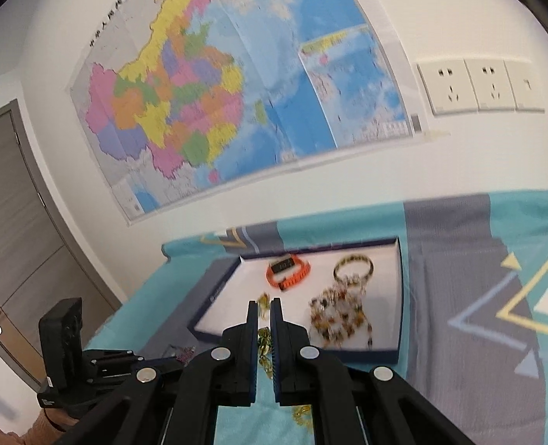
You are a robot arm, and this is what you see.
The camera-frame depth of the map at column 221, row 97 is 40.8 cm.
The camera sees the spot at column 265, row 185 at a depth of 48.1 cm.
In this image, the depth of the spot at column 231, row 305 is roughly 37.8 cm.
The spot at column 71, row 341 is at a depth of 14.4 cm.
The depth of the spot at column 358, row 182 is 40.0 cm.
